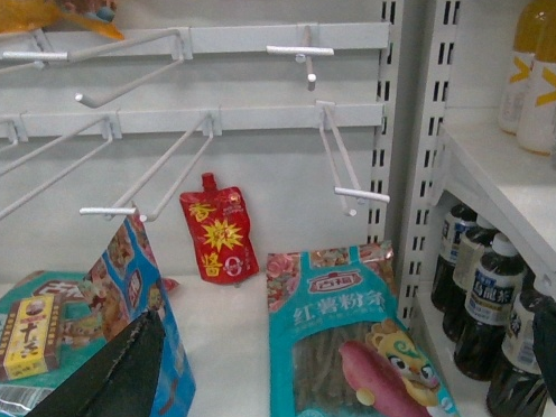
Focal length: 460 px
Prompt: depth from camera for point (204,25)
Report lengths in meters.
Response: 0.574

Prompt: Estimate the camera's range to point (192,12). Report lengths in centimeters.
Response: 56.8

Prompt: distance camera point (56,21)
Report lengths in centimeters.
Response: 55.2

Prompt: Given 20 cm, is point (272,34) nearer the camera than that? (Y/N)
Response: N

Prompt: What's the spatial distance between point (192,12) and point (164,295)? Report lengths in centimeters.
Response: 34.2

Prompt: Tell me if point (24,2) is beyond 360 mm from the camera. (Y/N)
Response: Y

